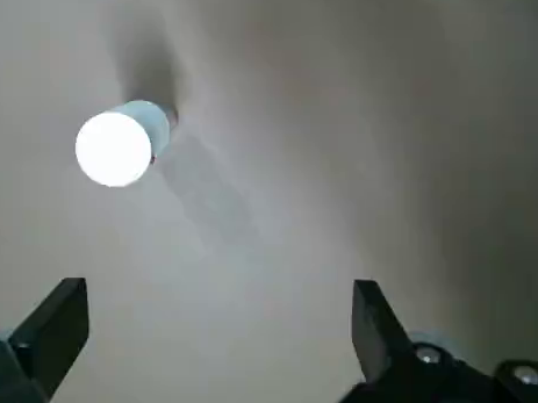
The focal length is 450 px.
Query: What left/right and up/down correction puts the upright oil pot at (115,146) dead ahead of the jaws? Use a full sentence.
Result: Relative to where the gripper currently aims, the upright oil pot lies 9.9cm to the left and 2.0cm up.
Query: In the approach direction, what's the distance between the fingertips and the upright oil pot? Use a full sentence.
Result: The fingertips would draw level with the upright oil pot after a forward move of 20.2cm.
